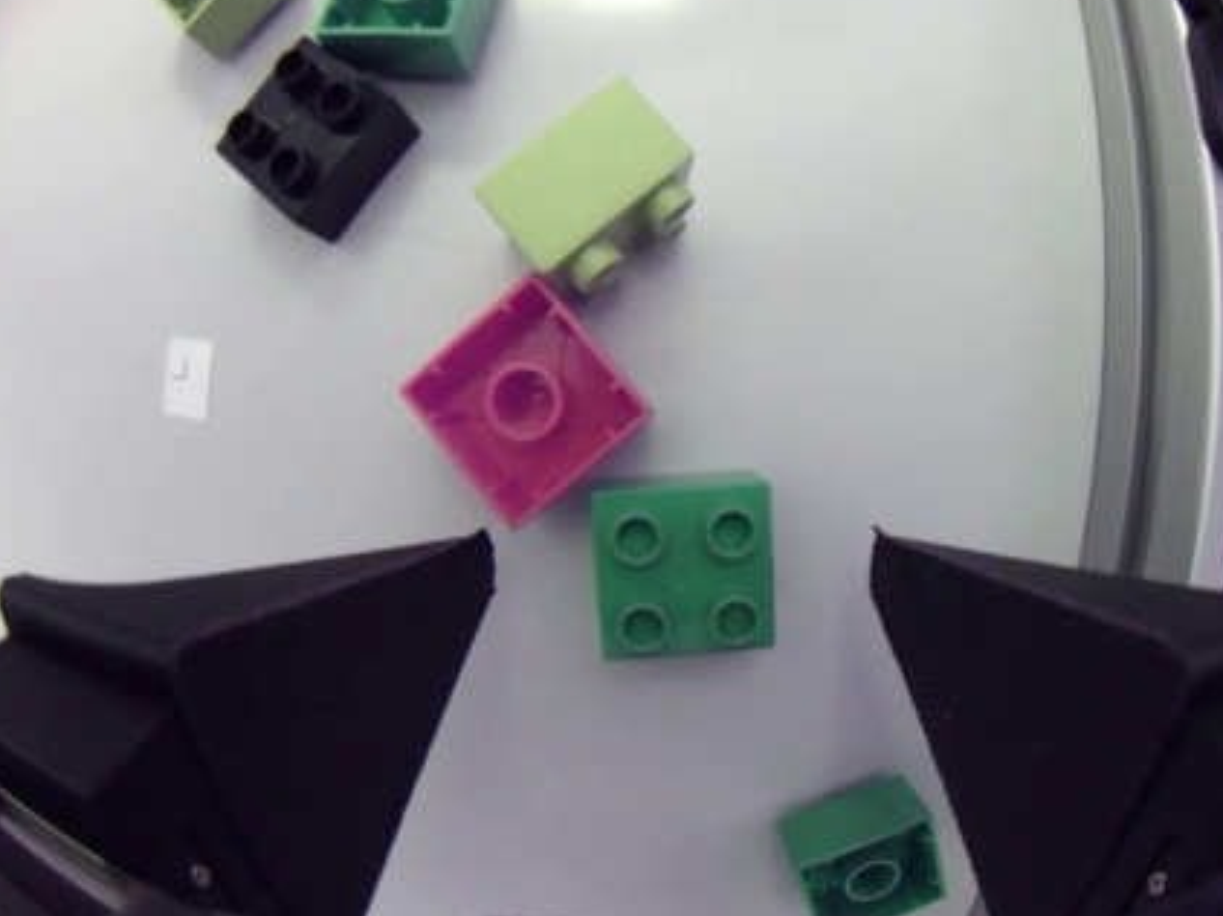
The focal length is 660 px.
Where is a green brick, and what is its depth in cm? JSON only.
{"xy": [685, 581], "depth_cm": 11.1}
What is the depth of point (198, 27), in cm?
10.6
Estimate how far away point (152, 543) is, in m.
0.12
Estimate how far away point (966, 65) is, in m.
0.14
